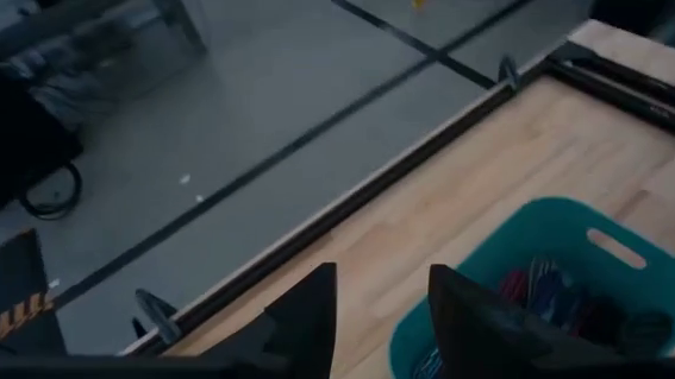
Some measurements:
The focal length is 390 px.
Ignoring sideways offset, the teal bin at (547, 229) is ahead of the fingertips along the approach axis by 13 inches.
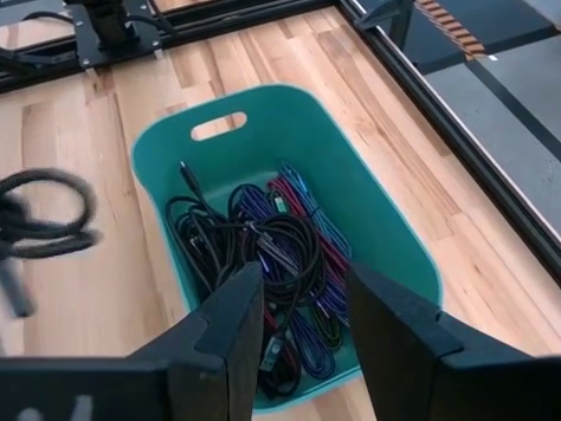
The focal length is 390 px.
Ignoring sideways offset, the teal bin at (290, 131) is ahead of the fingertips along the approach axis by 13 inches.
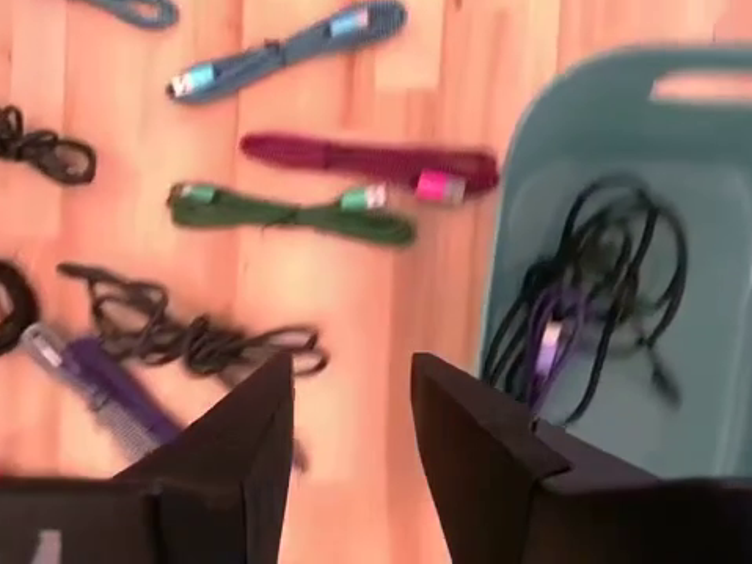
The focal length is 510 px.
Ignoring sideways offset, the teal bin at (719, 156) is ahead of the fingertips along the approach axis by 8 inches.
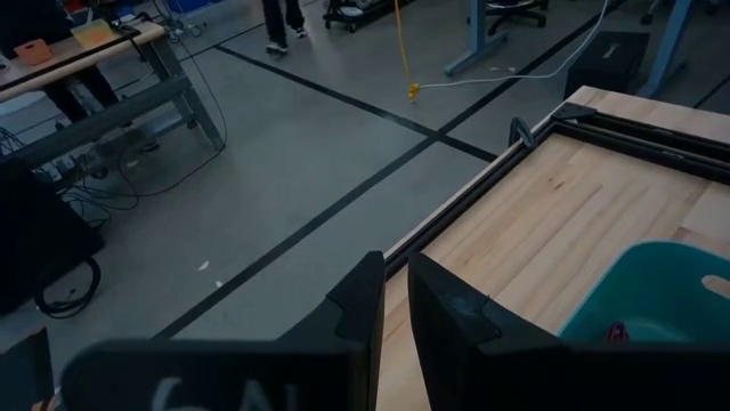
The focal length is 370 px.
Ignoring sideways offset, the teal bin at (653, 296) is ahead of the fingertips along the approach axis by 10 inches.
